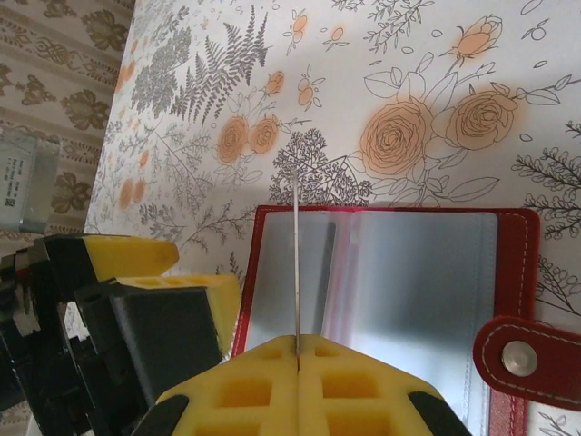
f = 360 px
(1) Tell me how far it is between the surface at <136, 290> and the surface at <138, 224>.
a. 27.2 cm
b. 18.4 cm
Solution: a
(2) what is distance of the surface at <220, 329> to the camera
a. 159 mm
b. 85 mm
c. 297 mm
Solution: a
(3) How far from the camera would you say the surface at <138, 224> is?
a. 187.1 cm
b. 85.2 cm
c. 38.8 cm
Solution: c
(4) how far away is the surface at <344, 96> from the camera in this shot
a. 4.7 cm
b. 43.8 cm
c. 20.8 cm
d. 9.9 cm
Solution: c
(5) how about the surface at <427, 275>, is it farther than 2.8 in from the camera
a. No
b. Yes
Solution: b
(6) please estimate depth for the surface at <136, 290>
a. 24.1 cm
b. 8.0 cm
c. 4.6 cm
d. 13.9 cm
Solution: d
